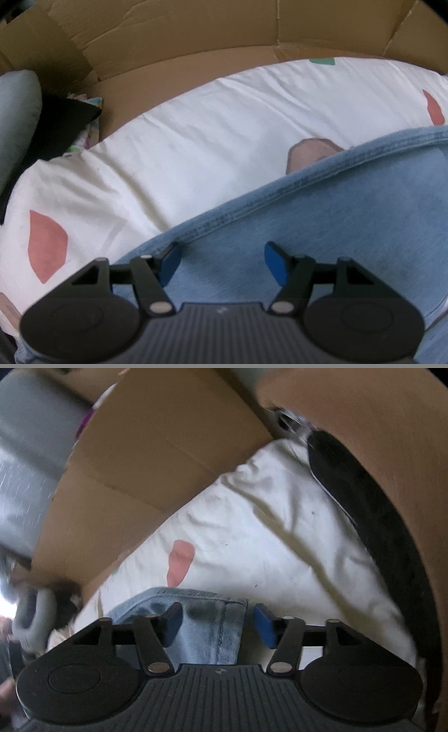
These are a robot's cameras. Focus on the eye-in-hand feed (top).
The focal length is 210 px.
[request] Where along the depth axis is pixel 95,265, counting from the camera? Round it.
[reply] approximately 8 centimeters
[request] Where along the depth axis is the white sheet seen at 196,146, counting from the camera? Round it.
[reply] approximately 20 centimeters
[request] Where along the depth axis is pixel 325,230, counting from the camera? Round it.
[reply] approximately 13 centimeters
